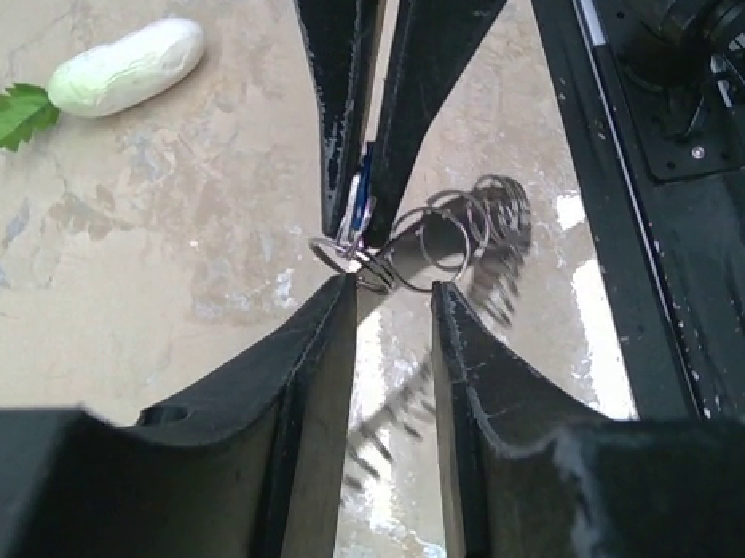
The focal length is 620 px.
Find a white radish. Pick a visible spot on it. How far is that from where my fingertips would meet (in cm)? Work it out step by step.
Where the fingertips would meet: pixel (392, 291), depth ≈ 14.8 cm
White radish: pixel (123, 72), depth ≈ 49.0 cm
Ahead = object depth − fingertip depth = 49.0 − 14.8 = 34.2 cm
Right of the fingertips ≈ -23.2 cm
Down from the fingertips ≈ -11.6 cm
Straight-line distance = √(ahead² + right² + down²) = √(34.2² + (-23.2)² + (-11.6)²) = 42.9 cm
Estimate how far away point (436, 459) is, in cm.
39.5
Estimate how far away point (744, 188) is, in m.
0.45
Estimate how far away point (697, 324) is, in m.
0.41
